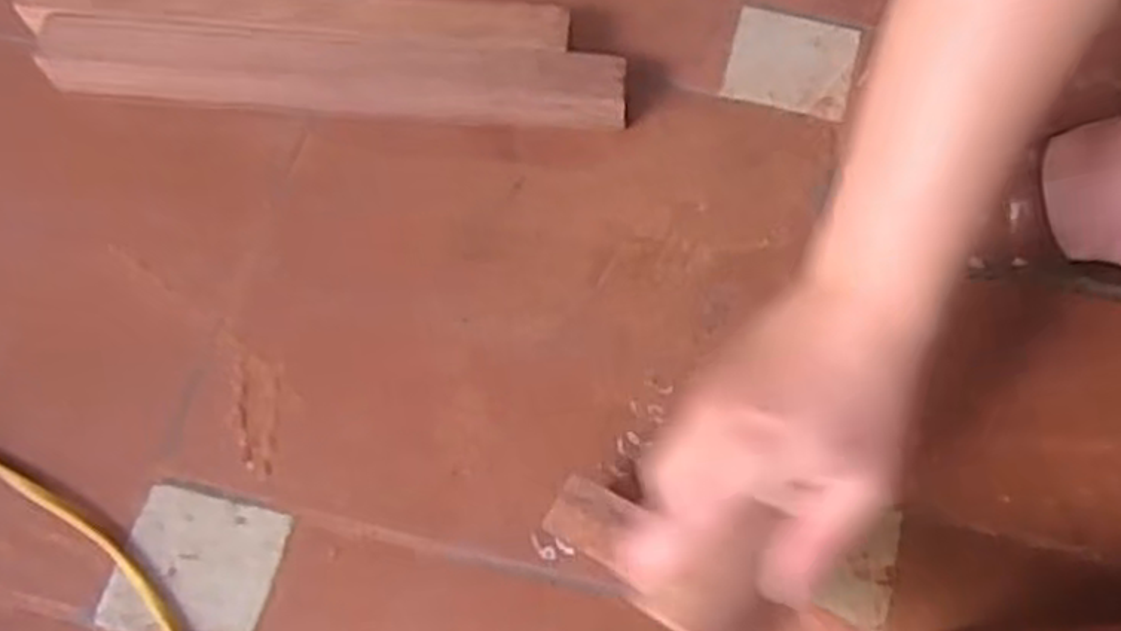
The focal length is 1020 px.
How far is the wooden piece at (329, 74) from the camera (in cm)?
60.5
